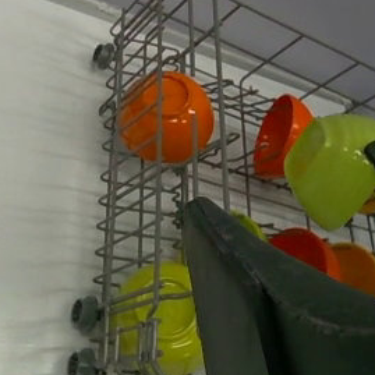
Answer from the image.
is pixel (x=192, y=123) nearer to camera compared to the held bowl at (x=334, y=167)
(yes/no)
No.
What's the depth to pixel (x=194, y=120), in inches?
That's 23.9 in.
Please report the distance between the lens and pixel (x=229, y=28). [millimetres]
Its depth is about 824 mm.
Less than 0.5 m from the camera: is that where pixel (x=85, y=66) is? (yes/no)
No.
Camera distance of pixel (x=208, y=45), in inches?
Its depth is about 32.4 in.
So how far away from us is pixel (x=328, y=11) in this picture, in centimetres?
Around 82.1 cm.
